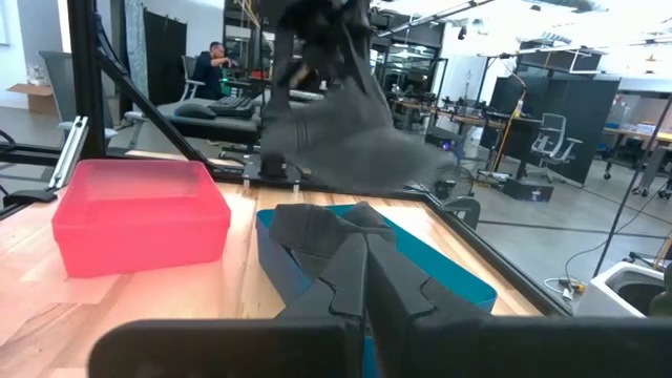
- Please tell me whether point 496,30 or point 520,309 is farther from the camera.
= point 496,30
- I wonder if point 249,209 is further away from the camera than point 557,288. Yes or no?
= No
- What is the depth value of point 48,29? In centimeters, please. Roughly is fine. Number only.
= 408
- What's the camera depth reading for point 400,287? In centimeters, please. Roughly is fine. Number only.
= 7
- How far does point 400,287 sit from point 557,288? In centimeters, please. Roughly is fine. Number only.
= 267
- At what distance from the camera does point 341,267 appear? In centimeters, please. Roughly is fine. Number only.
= 8
